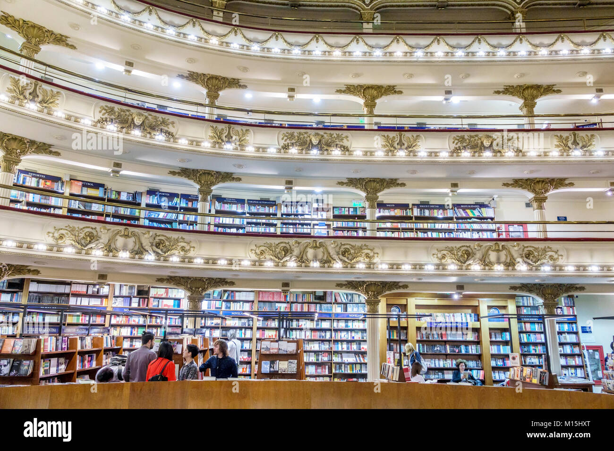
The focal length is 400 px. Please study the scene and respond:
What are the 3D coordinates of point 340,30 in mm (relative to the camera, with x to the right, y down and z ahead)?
(1024, -5910, 12070)

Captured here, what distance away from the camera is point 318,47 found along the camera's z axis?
10.7 m

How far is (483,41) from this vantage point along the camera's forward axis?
10.4 m

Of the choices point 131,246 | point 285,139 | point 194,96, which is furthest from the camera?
point 194,96

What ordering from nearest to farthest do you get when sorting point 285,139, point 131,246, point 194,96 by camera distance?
point 131,246 < point 285,139 < point 194,96

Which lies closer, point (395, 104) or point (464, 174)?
point (464, 174)

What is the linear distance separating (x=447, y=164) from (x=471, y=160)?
1.69 ft

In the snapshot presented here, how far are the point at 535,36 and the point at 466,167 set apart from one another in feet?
13.4

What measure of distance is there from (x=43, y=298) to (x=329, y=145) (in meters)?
7.24

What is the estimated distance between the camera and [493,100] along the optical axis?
37.6 ft

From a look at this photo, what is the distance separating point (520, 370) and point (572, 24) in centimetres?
1074

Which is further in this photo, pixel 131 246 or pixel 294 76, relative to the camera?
pixel 294 76

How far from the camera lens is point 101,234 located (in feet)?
25.1

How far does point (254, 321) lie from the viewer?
966 cm

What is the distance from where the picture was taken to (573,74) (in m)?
10.5

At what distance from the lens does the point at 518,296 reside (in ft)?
33.2

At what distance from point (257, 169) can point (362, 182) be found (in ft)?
8.94

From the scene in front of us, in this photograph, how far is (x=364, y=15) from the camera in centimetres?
1208

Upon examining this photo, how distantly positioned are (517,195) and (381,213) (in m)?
4.09

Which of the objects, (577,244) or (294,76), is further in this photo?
(294,76)

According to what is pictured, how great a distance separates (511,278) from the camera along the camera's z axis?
884cm

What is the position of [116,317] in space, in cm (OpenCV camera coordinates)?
(-446, 215, 931)

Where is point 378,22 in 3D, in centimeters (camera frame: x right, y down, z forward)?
(212, -600, 1177)
